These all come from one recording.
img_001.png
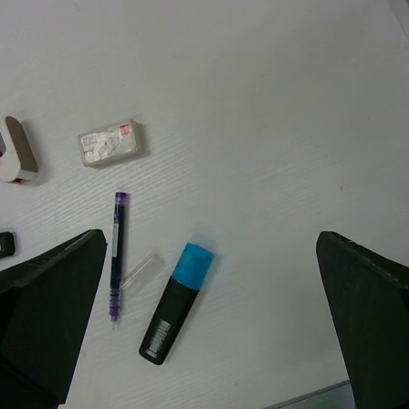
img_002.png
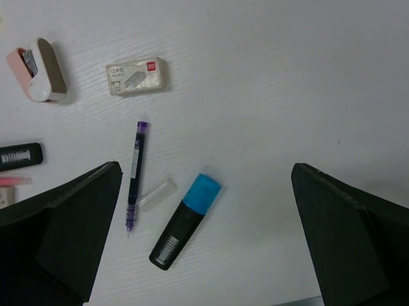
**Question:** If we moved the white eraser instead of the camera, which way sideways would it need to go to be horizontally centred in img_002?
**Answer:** right

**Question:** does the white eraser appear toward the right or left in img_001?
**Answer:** left

